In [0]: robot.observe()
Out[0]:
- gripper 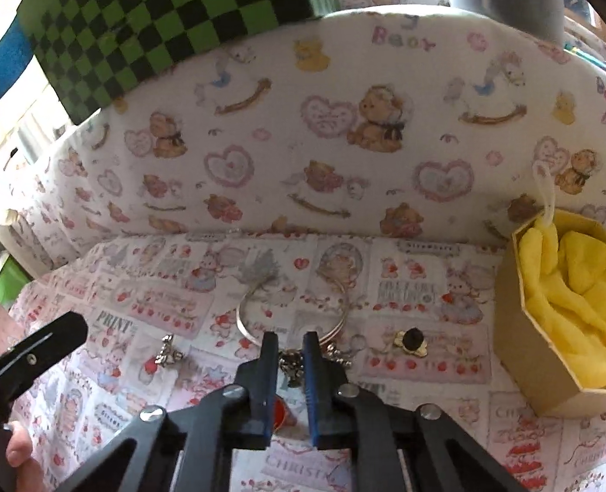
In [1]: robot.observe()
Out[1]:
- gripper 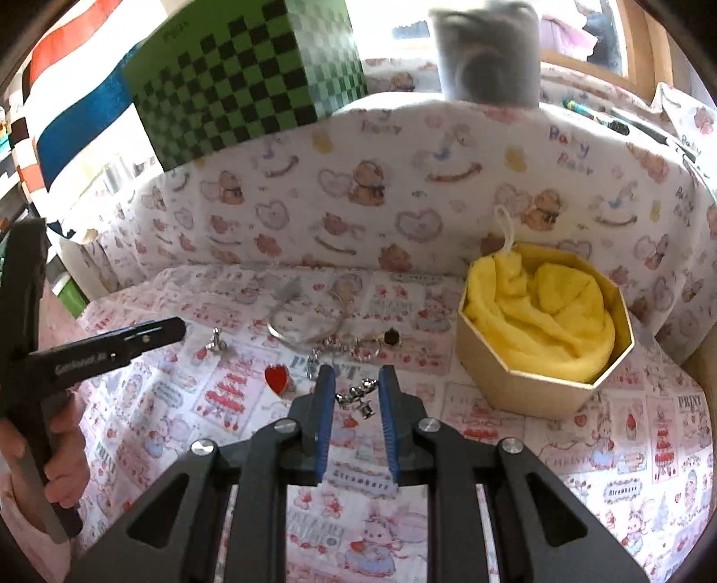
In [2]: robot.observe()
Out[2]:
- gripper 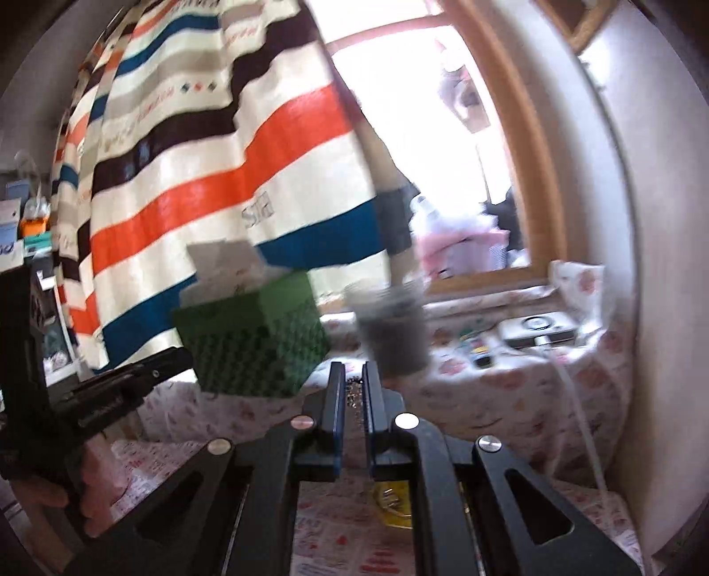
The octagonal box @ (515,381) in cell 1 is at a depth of 0.12 metres.
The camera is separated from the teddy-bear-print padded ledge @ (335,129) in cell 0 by 0.13 metres.
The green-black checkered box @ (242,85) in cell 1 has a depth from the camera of 0.13 metres.
